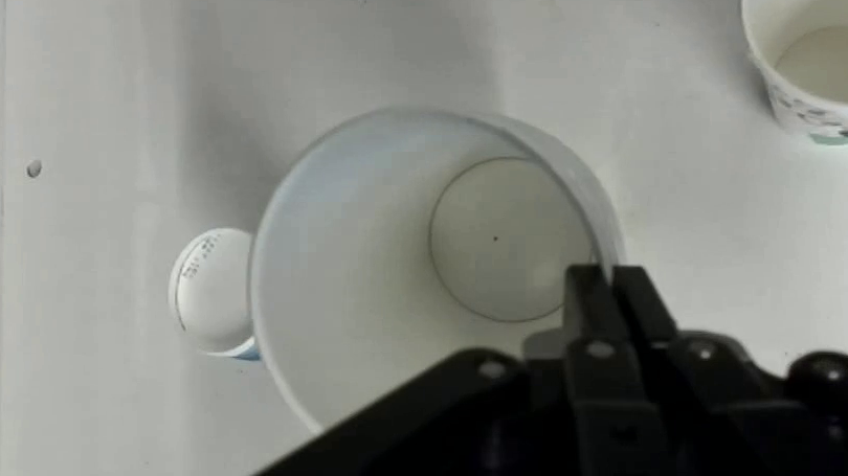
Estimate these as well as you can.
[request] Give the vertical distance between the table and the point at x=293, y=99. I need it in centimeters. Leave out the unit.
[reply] 0.0
